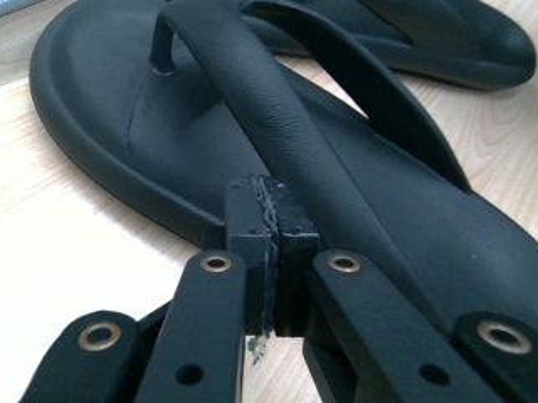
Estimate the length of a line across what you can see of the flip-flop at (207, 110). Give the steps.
True size ≈ 24.2 cm
Edge pixels: (35, 48), (511, 220)
Apparent size = √((511 - 35)² + (220 - 48)²) = 506 px
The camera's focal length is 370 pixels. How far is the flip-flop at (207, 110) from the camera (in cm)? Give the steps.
Distance = focal length · true size / apparent size = 370 · 24.2 / 506 = 17.7 cm
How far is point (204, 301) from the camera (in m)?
0.06
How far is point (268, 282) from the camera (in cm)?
8.3
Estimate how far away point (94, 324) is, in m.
0.06
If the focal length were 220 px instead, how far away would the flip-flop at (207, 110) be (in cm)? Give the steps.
Distance = focal length · true size / apparent size = 220 · 24.2 / 506 = 10.5 cm
